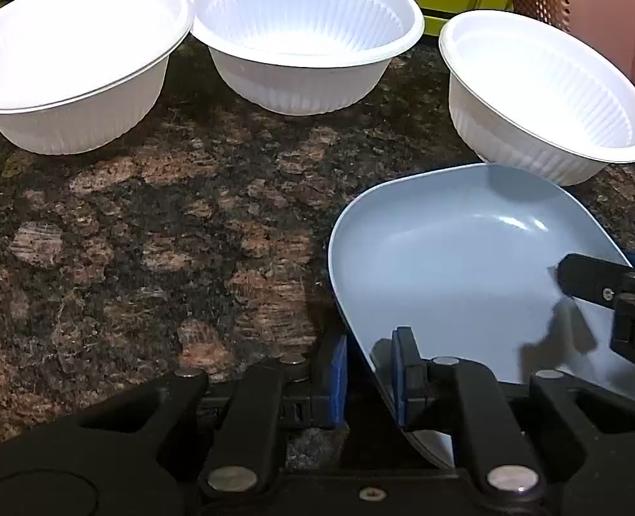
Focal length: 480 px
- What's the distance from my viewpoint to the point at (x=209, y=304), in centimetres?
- 18.7 centimetres.
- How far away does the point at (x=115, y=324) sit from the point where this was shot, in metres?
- 0.176 metres.
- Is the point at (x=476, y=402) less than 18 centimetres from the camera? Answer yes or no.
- Yes.
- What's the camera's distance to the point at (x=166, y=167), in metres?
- 0.228 metres.
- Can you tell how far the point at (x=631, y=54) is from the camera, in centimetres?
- 28.2 centimetres.
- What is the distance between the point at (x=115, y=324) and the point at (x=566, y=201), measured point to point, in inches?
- 8.2 inches.
